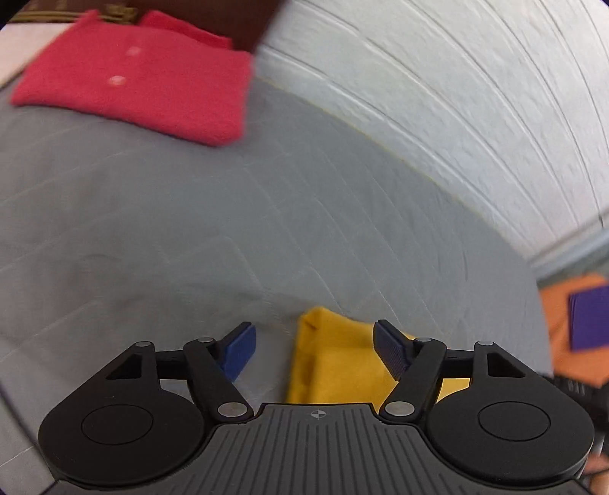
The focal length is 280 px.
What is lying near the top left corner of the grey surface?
It is a folded red piece of clothing with buttons.
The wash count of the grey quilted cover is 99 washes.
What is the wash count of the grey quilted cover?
99 washes.
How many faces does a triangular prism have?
A triangular prism has five faces.
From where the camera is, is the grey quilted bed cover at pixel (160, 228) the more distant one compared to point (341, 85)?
no
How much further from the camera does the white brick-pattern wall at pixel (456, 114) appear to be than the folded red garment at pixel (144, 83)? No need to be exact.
17 centimeters
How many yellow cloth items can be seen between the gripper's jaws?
Just one.
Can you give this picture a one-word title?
Laundry
